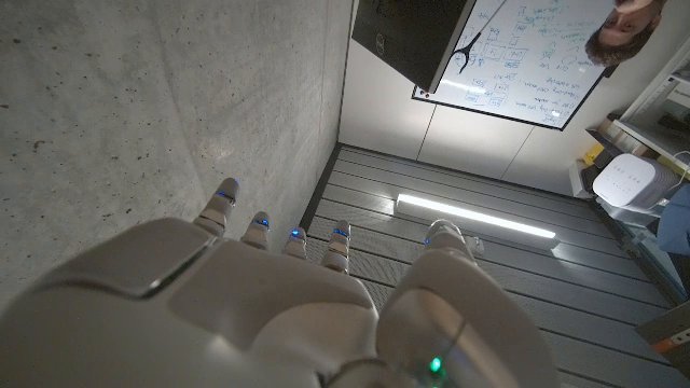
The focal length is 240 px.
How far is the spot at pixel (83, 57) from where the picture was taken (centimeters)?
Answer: about 31.1 cm
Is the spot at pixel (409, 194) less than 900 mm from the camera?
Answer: no
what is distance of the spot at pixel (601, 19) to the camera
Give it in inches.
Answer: about 57.8 in
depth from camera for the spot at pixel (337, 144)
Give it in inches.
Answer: about 101.0 in
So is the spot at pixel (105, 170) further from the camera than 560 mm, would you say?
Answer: no
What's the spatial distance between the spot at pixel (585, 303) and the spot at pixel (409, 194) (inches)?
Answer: about 52.3 in
